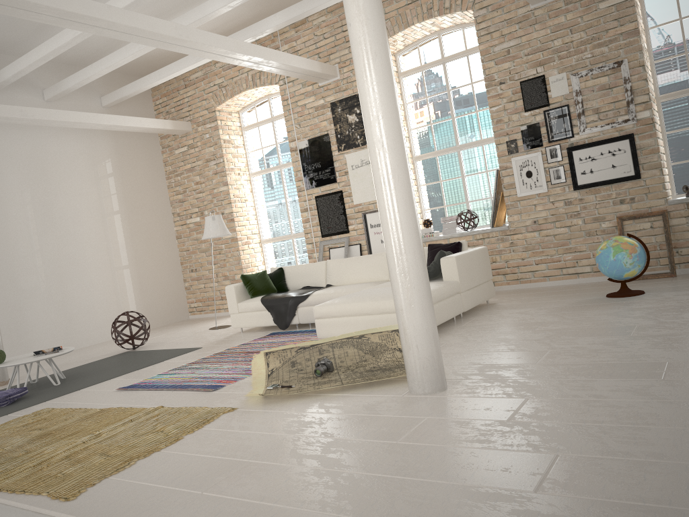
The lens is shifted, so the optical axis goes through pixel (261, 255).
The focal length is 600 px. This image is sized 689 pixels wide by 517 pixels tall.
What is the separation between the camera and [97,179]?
10463 mm

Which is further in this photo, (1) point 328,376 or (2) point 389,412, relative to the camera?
(1) point 328,376

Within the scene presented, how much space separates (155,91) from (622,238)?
338 inches

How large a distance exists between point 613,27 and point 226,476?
273 inches

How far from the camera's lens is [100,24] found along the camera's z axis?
583cm

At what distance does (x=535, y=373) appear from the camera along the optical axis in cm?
380

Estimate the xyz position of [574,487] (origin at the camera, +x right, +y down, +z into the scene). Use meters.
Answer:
(1.15, 0.86, 2.21)

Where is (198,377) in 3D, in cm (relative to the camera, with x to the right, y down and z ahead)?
(-58, 113, 553)

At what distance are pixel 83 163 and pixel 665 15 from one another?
8587mm

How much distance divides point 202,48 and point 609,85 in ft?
15.7

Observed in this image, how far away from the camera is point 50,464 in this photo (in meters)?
3.60

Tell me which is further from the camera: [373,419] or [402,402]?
[402,402]

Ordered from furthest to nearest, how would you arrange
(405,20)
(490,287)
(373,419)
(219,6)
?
1. (405,20)
2. (219,6)
3. (490,287)
4. (373,419)

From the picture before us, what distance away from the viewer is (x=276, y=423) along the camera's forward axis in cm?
368

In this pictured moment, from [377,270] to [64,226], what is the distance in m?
5.23

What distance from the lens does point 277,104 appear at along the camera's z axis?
10779mm

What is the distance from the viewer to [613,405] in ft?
9.81

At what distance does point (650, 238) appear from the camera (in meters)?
6.96

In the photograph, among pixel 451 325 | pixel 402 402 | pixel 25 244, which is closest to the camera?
pixel 402 402

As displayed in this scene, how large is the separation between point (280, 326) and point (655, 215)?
456 cm

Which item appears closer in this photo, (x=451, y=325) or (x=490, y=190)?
(x=451, y=325)

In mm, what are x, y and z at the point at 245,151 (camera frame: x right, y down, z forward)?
(-299, -1960, 11280)

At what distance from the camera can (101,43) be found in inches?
379
